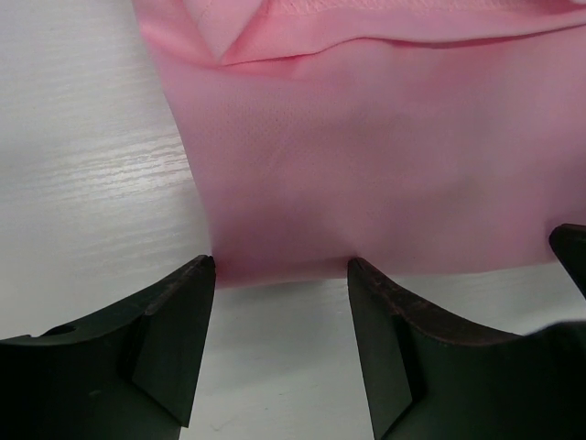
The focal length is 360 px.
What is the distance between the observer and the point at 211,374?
7.08 inches

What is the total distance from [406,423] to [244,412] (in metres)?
0.131

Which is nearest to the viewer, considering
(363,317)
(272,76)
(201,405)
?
(363,317)

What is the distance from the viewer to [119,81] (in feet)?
0.487

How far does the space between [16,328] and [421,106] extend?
0.206 m

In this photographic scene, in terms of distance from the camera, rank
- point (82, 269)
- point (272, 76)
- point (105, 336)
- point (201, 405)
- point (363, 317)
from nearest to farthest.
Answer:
1. point (105, 336)
2. point (363, 317)
3. point (272, 76)
4. point (82, 269)
5. point (201, 405)

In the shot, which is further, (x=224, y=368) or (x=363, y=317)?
(x=224, y=368)

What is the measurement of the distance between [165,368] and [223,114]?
9.5 cm

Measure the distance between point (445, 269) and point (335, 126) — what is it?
0.086m

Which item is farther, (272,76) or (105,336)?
(272,76)

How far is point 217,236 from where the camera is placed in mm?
157

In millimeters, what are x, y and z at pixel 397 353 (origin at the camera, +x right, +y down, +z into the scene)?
(23, 29, 82)

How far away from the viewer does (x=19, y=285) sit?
0.160 metres

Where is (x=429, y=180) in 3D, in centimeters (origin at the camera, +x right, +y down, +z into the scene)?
(5.9, -2.0, 15.6)

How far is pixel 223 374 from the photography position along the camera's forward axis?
0.181 m

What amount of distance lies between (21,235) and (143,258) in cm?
5.2

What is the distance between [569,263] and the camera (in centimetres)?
15.0

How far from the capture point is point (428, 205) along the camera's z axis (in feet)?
0.522

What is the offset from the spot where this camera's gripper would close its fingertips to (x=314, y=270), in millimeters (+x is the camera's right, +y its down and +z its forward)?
(15, 5, 17)

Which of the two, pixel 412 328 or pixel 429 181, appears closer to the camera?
pixel 412 328

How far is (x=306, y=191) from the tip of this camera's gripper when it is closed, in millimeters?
33

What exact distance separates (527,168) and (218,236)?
14.1 cm

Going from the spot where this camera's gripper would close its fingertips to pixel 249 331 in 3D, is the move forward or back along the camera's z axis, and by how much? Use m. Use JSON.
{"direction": "forward", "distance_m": 0.028}

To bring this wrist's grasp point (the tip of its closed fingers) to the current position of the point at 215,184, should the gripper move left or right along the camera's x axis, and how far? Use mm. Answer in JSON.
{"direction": "left", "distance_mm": 28}

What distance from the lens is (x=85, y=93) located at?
0.148 meters

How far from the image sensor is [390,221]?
0.524 ft

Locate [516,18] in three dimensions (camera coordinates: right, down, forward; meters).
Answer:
(0.091, -0.084, 0.145)
